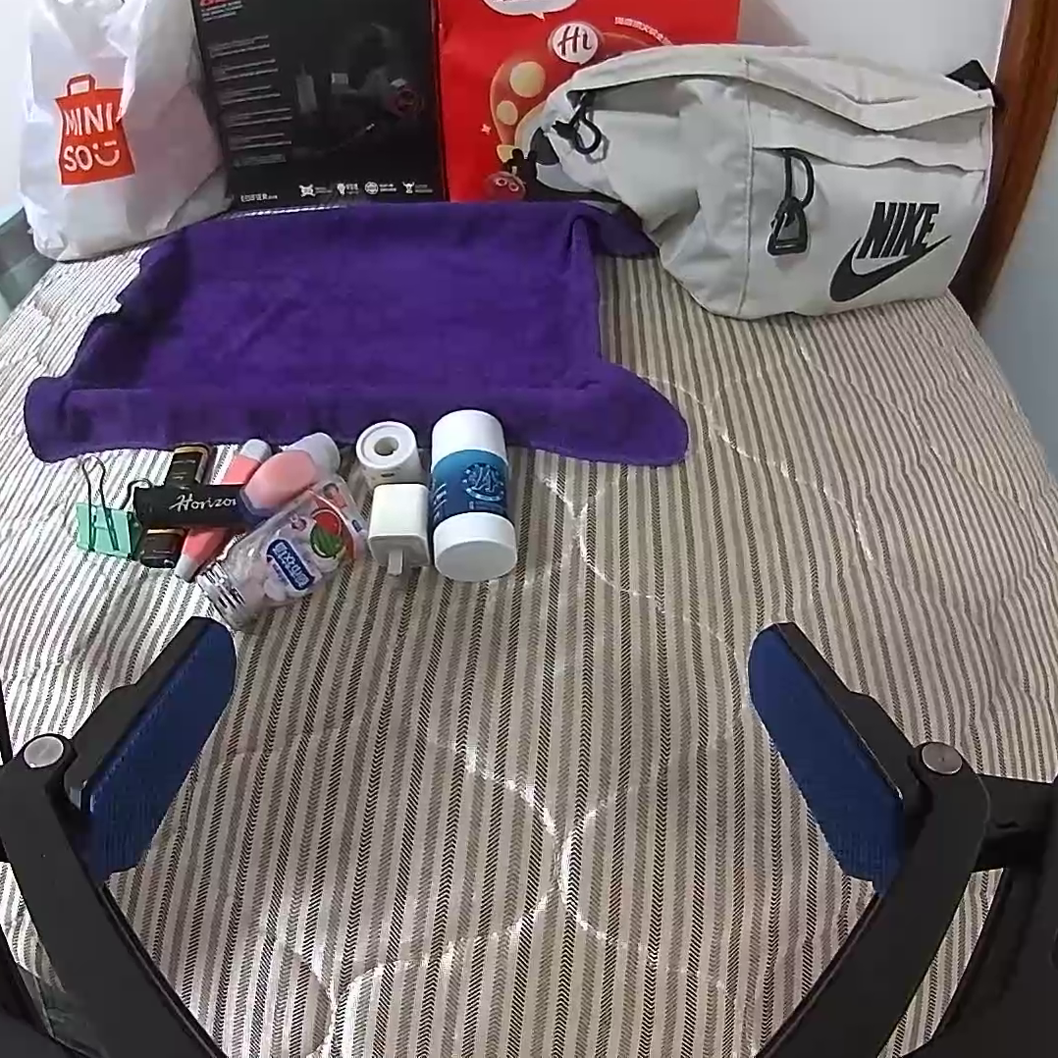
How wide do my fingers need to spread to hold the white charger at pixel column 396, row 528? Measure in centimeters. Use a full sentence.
To grasp the white charger at pixel column 396, row 528, the gripper must open about 2.6 cm.

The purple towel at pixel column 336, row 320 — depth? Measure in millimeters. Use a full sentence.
Looking through the camera, the purple towel at pixel column 336, row 320 is about 391 mm away.

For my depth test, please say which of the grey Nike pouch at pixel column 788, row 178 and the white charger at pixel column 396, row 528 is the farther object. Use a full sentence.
Of the grey Nike pouch at pixel column 788, row 178 and the white charger at pixel column 396, row 528, the camera is farther from the grey Nike pouch.

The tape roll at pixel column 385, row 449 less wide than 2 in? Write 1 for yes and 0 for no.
1

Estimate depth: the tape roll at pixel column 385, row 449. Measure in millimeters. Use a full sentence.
The tape roll at pixel column 385, row 449 is at a depth of 291 mm.

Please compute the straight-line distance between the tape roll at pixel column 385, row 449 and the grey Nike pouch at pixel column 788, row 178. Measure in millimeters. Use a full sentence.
The segment joining the tape roll at pixel column 385, row 449 and the grey Nike pouch at pixel column 788, row 178 has a length of 282 mm.

